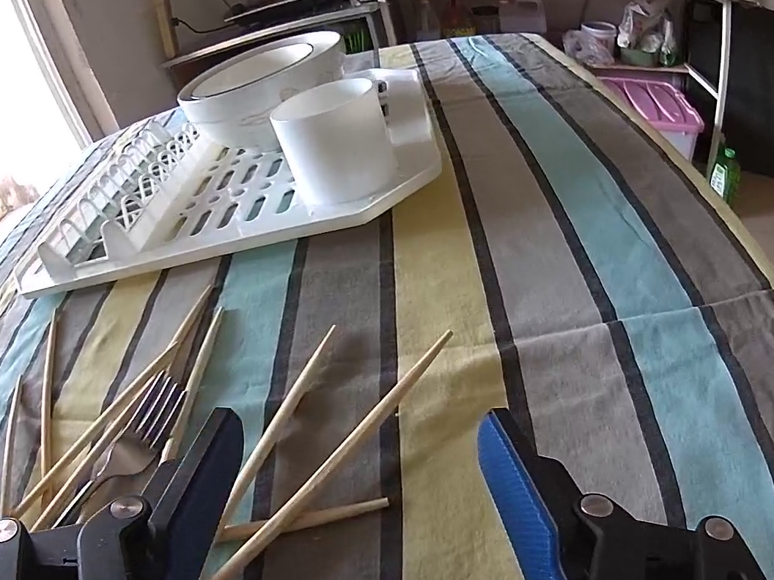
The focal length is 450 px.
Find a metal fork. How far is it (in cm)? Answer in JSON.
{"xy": [133, 451], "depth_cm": 18.5}
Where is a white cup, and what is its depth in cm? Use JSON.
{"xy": [333, 134], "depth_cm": 24.2}
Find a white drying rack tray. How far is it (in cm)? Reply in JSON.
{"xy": [178, 200], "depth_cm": 35.4}
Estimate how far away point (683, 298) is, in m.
0.18
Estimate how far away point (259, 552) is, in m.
0.15
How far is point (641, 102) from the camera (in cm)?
108.1
